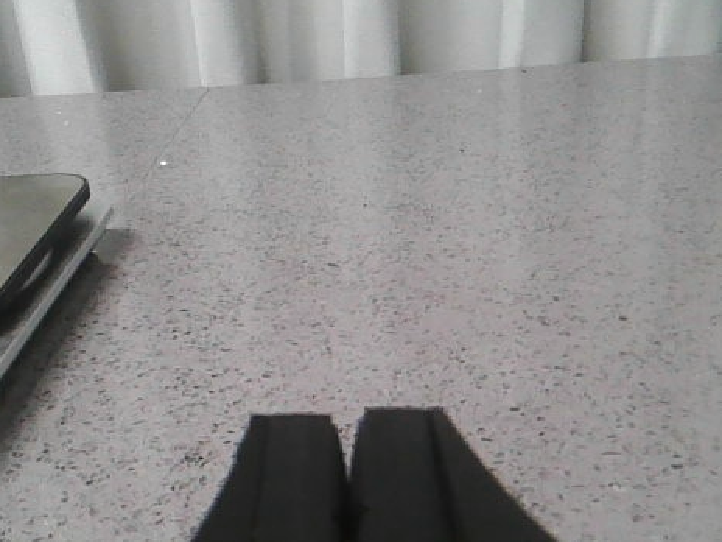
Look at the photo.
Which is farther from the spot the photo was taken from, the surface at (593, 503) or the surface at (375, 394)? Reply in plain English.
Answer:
The surface at (375, 394) is more distant.
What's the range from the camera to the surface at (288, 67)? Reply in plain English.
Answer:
Looks like 72 centimeters.
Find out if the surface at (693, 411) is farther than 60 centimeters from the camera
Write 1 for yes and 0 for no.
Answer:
0
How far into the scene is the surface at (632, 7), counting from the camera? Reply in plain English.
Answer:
Somewhere near 68 centimeters.
